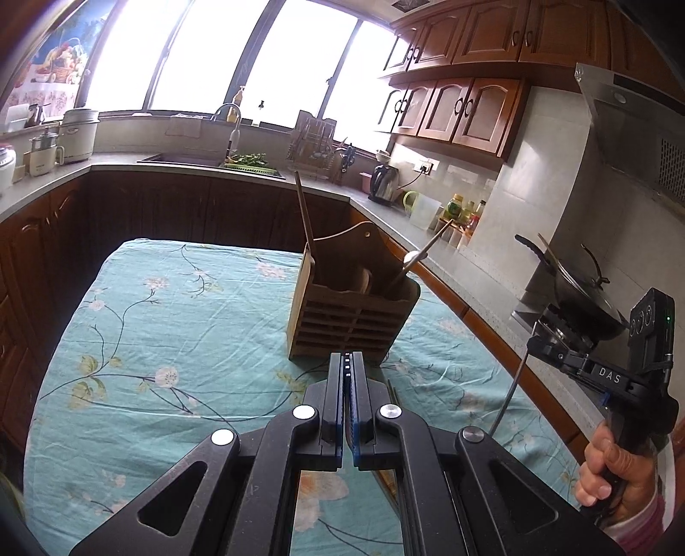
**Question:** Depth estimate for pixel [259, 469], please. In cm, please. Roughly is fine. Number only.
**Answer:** 5

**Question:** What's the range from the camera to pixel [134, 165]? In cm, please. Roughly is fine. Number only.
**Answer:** 83

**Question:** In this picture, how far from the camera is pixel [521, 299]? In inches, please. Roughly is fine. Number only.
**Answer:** 34

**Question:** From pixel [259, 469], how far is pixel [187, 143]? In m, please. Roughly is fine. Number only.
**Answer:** 1.82

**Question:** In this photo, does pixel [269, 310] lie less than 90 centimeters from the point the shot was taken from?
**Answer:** yes

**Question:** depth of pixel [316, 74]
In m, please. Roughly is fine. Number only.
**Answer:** 1.35

